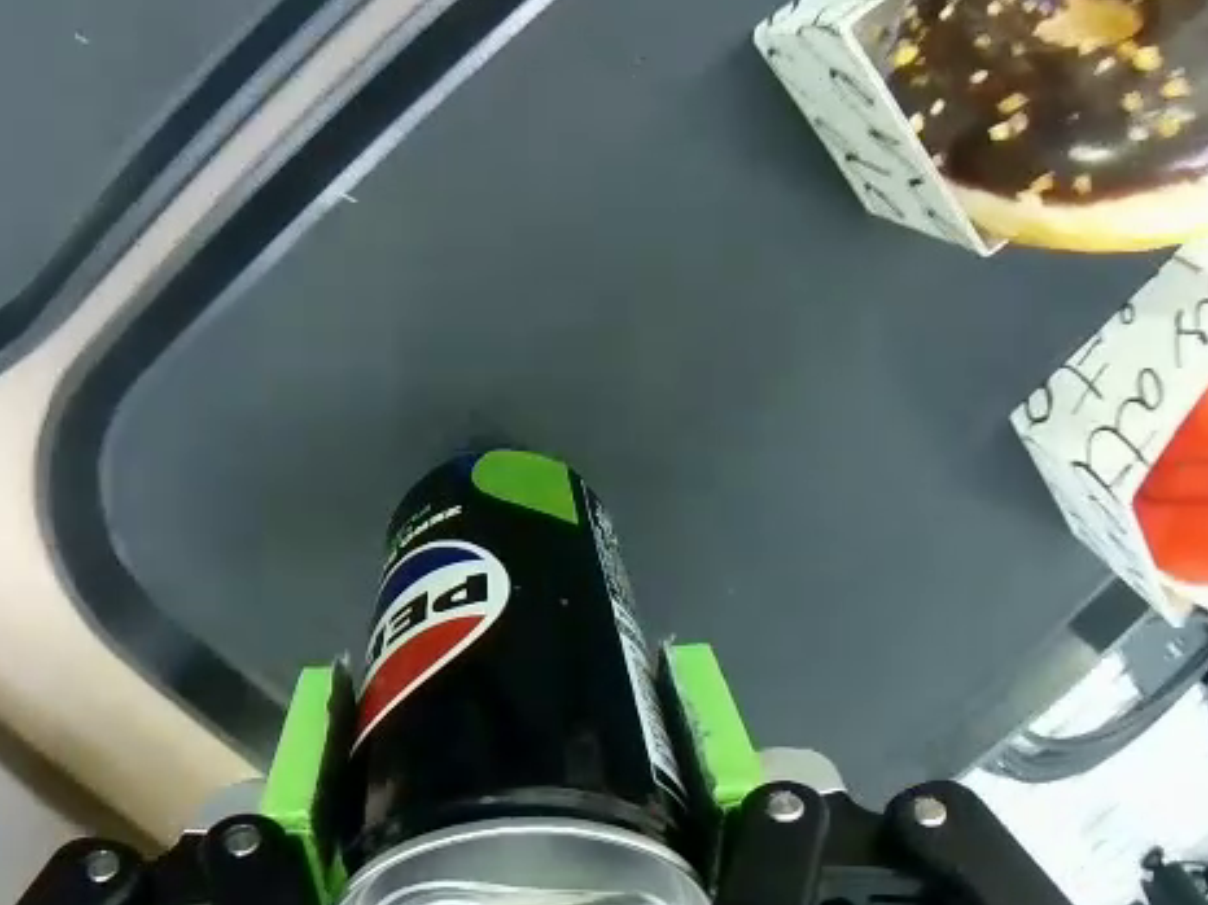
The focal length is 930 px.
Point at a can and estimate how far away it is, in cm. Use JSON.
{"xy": [524, 882], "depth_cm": 9.3}
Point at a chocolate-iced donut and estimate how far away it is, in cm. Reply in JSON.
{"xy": [1095, 71], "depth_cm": 12.3}
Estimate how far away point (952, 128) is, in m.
0.14
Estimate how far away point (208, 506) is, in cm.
22.6
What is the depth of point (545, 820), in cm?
9.2
